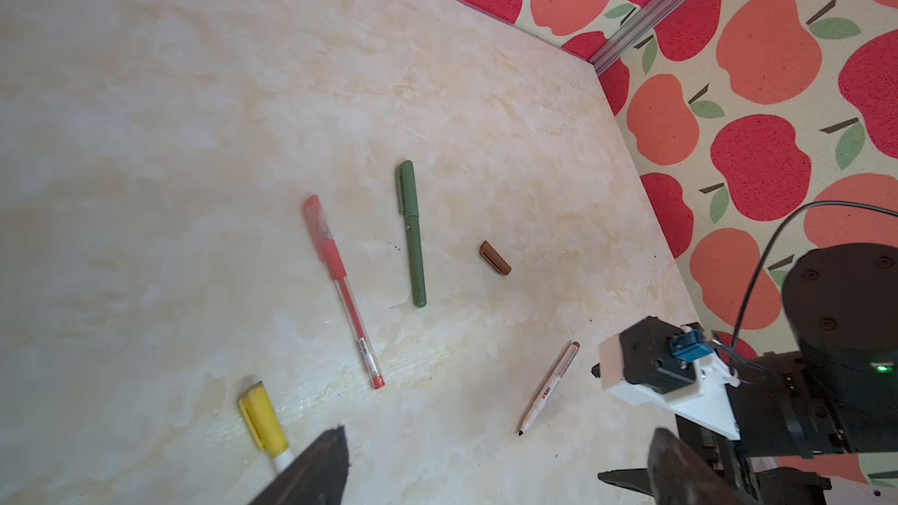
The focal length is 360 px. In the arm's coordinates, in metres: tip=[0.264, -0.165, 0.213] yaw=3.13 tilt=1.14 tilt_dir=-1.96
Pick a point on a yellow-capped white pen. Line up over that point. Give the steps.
Yellow-capped white pen: pixel (263, 427)
Going straight down, the gripper lands at: (298, 458)
Gap right in the picture ≈ -0.026 m
Gap up in the picture ≈ 0.016 m
Picture right, in the arm's axes = (cos(yaw), sin(yaw)) = (cos(3.13), sin(3.13)) = (-1.000, 0.012)
Picture up, in the arm's axes = (-sin(yaw), cos(yaw)) = (-0.012, -1.000)
Move = gap right × picture right + gap up × picture up = -0.026 × (-1.000, 0.012) + 0.016 × (-0.012, -1.000) = (0.026, -0.016) m
Target = tip + move = (0.264, -0.165) + (0.026, -0.016) = (0.290, -0.181) m
Length of the move = √(0.026² + (-0.016)²) = 0.031 m
Lined up before the move (within 0.02 m)? 0.031 ≥ 0.02, so no
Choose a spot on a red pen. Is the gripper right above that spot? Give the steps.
Red pen: pixel (343, 286)
Going straight down, the gripper lands at: (298, 458)
Gap right in the picture ≈ 0.003 m
Gap up in the picture ≈ 0.110 m
Picture right, in the arm's axes = (cos(yaw), sin(yaw)) = (cos(3.13), sin(3.13)) = (-1.000, 0.012)
Picture up, in the arm's axes = (-sin(yaw), cos(yaw)) = (-0.012, -1.000)
Move = gap right × picture right + gap up × picture up = 0.003 × (-1.000, 0.012) + 0.110 × (-0.012, -1.000) = (-0.004, -0.110) m
Target = tip + move = (0.264, -0.165) + (-0.004, -0.110) = (0.260, -0.275) m
Length of the move = √((-0.004)² + (-0.110)²) = 0.110 m
Lined up (within 0.02 m)? 0.110 ≥ 0.02, so no
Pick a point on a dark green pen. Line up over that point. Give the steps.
Dark green pen: pixel (411, 232)
Going straight down, the gripper lands at: (298, 458)
Gap right in the picture ≈ 0.051 m
Gap up in the picture ≈ 0.173 m
Picture right, in the arm's axes = (cos(yaw), sin(yaw)) = (cos(3.13), sin(3.13)) = (-1.000, 0.012)
Picture up, in the arm's axes = (-sin(yaw), cos(yaw)) = (-0.012, -1.000)
Move = gap right × picture right + gap up × picture up = 0.051 × (-1.000, 0.012) + 0.173 × (-0.012, -1.000) = (-0.053, -0.172) m
Target = tip + move = (0.264, -0.165) + (-0.053, -0.172) = (0.211, -0.337) m
Length of the move = √((-0.053)² + (-0.172)²) = 0.180 m
Lined up before the move (within 0.02 m)? 0.180 ≥ 0.02, so no
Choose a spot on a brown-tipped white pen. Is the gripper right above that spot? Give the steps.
Brown-tipped white pen: pixel (550, 387)
Going straight down, the gripper lands at: (298, 458)
Gap right in the picture ≈ 0.223 m
Gap up in the picture ≈ 0.062 m
Picture right, in the arm's axes = (cos(yaw), sin(yaw)) = (cos(3.13), sin(3.13)) = (-1.000, 0.012)
Picture up, in the arm's axes = (-sin(yaw), cos(yaw)) = (-0.012, -1.000)
Move = gap right × picture right + gap up × picture up = 0.223 × (-1.000, 0.012) + 0.062 × (-0.012, -1.000) = (-0.224, -0.059) m
Target = tip + move = (0.264, -0.165) + (-0.224, -0.059) = (0.040, -0.224) m
Length of the move = √((-0.224)² + (-0.059)²) = 0.232 m
Lined up (within 0.02 m)? 0.232 ≥ 0.02, so no
